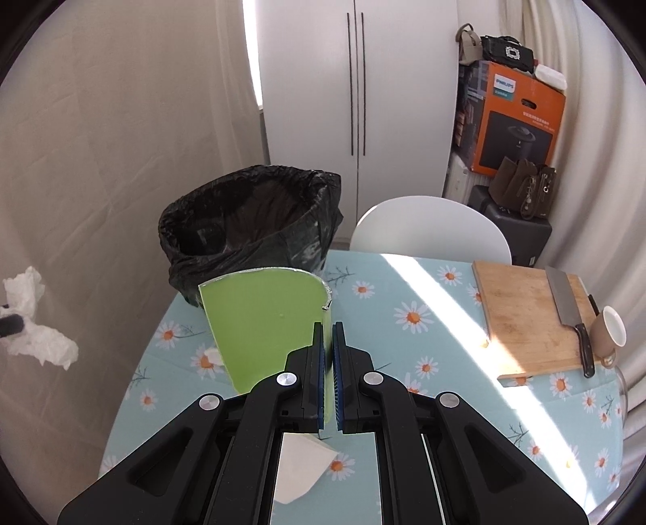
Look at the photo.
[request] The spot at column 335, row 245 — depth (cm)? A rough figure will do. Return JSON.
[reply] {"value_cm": 165}
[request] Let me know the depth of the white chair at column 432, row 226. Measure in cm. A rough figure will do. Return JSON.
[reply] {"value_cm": 51}
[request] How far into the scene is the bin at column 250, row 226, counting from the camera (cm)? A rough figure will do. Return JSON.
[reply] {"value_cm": 46}
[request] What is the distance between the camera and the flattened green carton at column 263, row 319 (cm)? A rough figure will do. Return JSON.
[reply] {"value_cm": 14}
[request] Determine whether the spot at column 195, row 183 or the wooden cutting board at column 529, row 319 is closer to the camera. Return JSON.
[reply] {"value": "wooden cutting board at column 529, row 319"}
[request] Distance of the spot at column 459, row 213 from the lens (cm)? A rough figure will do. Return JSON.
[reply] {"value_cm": 50}
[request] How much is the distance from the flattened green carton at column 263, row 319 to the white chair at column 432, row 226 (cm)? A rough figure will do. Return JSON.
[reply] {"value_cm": 49}
